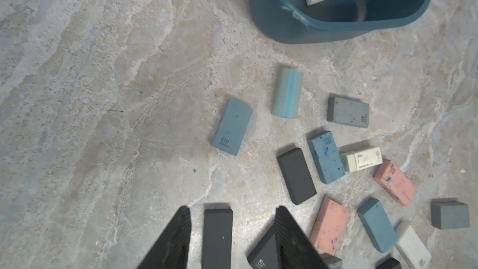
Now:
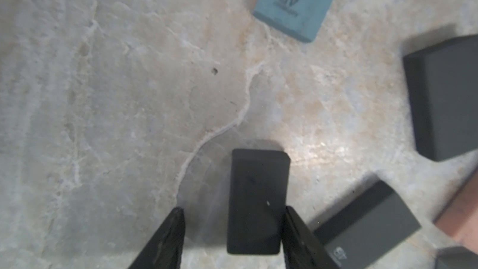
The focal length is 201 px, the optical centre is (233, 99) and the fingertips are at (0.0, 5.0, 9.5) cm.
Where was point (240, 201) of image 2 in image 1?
[208, 238]
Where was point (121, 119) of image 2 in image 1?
[145, 200]
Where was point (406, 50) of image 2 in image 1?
[277, 154]
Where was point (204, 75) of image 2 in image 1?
[189, 173]
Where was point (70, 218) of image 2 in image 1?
[106, 267]
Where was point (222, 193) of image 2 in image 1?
[198, 236]
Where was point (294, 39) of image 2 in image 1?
[229, 154]
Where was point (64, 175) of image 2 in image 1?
[107, 238]
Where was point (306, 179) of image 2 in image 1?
[242, 223]
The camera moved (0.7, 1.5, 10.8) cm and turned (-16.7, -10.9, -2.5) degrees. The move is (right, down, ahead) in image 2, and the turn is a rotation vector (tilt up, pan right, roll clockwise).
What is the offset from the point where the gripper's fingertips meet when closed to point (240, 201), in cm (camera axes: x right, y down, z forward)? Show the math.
In image 1: (208, 238)
Lens distortion: small, but non-square pixels can throw off triangulation
Depth ≈ 8.5 cm
Right of the camera ≈ 0.3 cm
Down from the camera ≈ 4.0 cm
Offset = (right, down, depth) - fingertips = (0.3, 4.0, 8.5) - (0.0, 5.0, 9.5) = (0.3, -1.0, -1.0) cm
Would closing now pinch that exact spot? maybe
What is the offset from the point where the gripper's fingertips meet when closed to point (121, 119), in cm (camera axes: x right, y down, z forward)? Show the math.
In image 1: (145, 200)
Lens distortion: small
With the camera's turn undone = (145, 200) rotated by (16.7, 10.9, 2.5) degrees = (191, 128)
Disparity in x = 191 - 121 = 70 px
Pixels from centre = 191 - 233 = -42 px
Depth = (focal length · move right - pixels from centre · move ahead) / disparity = (201 · 0.7 - (-42) · 10.8) / 70 = (140.7 - (-453.6)) / 70 = 594.3 / 70 = 8.5 cm
Right of the camera = (x - centre x) · depth / focal length = (121 - 233) · 8.5 / 201 = -4.7 cm
Down from the camera = (y - centre y) · depth / focal length = (119 - 99) · 8.5 / 201 = 0.8 cm
Offset = (right, down, depth) - fingertips = (-4.7, 0.8, 8.5) - (0.0, 5.0, 9.5) = (-4.7, -4.2, -1.0) cm
Would closing now pinch that exact spot? no
